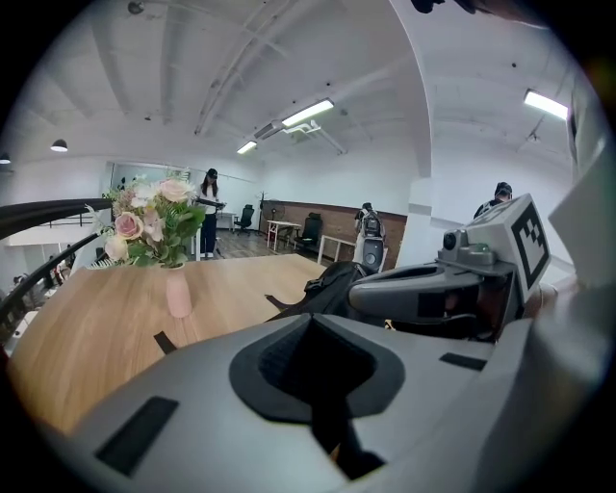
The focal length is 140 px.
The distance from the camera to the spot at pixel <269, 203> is 4.96 metres.
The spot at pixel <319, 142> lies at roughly 3.20 metres from the camera.
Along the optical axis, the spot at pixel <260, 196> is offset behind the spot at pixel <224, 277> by 4.86 metres.
